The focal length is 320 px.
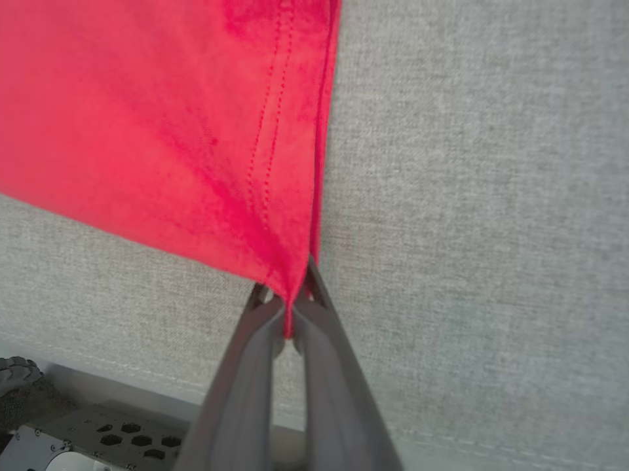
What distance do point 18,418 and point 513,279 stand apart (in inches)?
21.55

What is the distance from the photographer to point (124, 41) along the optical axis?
10.9 cm

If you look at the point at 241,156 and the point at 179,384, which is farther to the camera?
the point at 179,384

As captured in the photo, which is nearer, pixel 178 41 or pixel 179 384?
pixel 178 41

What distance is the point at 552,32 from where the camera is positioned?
10.0 cm

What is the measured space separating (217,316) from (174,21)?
10.7 centimetres

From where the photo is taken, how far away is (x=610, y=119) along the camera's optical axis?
0.098 m

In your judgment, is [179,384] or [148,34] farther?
[179,384]

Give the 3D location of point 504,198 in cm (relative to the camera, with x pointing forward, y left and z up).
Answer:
(10.2, -5.6, 1.1)

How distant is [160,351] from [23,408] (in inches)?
17.12

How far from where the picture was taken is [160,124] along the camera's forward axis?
110 millimetres

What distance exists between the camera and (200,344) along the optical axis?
12.3 centimetres

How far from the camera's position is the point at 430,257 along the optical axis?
10.6 centimetres

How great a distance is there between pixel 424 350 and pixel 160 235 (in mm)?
100

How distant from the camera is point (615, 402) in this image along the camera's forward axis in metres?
0.103

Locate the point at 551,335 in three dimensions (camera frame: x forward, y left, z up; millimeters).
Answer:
(103, -70, -30)

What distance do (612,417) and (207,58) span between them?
17.2 centimetres

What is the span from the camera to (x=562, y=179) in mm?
100

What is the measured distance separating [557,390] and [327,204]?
0.298 ft

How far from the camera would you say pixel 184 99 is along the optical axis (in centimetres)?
10.8

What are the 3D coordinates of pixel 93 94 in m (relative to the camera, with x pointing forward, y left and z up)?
(0.112, 0.084, 0.054)
